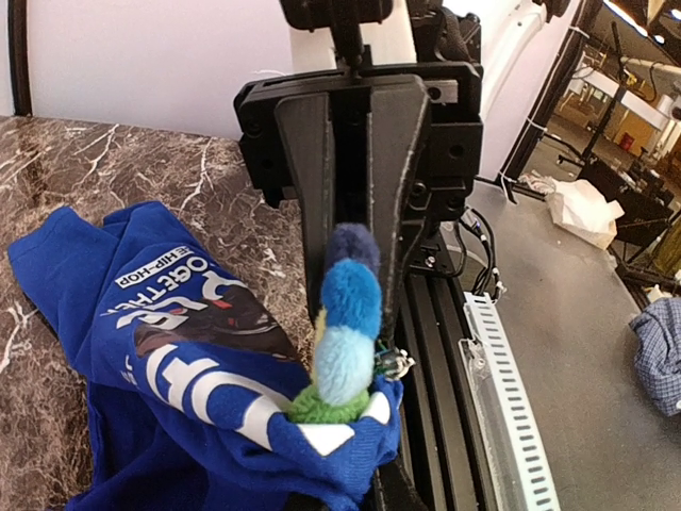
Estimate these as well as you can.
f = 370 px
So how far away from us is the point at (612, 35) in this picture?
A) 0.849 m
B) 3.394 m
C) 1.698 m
B
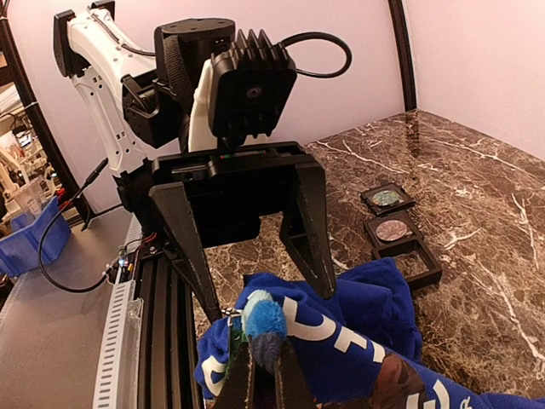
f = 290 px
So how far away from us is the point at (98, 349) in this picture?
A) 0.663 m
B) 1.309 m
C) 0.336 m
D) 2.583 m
C
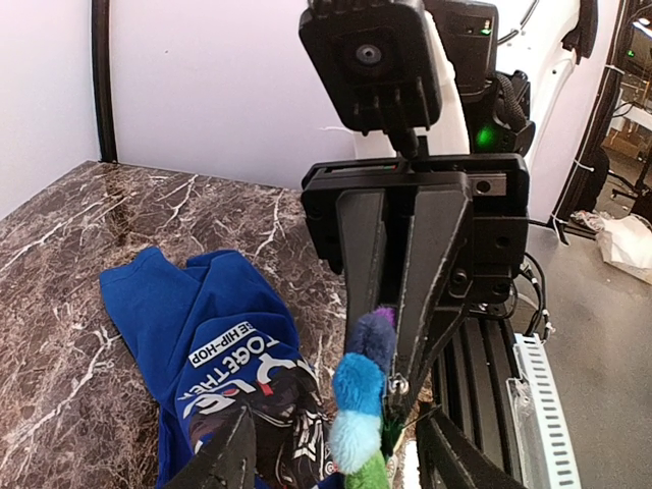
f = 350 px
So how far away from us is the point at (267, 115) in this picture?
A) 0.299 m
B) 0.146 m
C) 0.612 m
C
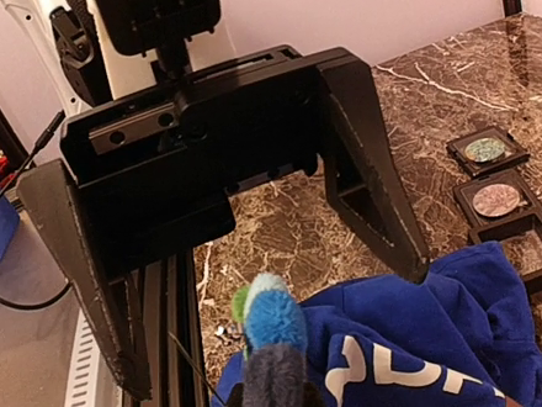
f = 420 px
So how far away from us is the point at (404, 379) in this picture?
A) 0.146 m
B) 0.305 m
A
